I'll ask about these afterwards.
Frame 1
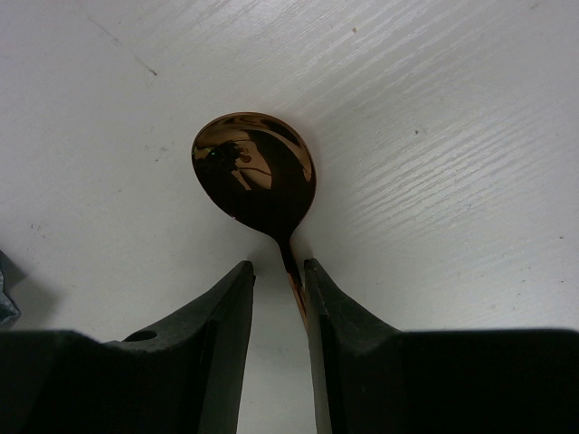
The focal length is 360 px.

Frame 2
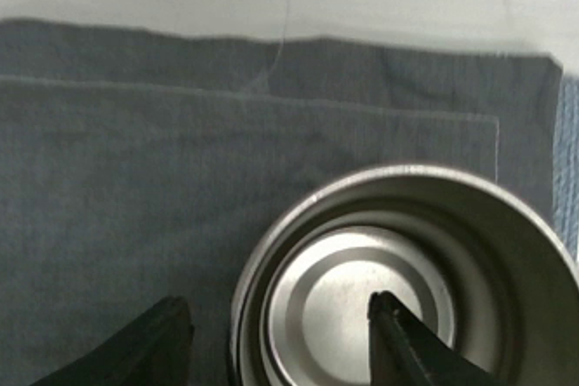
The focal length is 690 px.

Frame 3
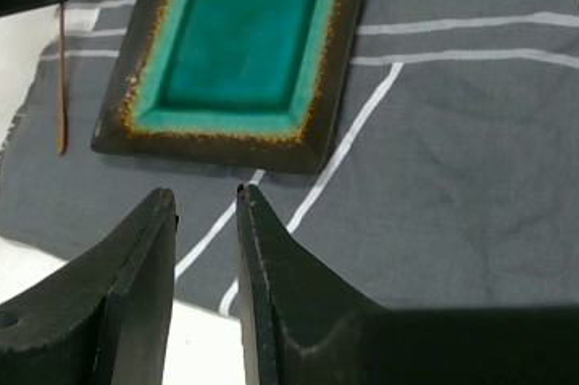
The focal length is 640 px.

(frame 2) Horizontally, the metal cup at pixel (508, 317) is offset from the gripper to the right.
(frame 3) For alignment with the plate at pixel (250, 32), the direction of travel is right.
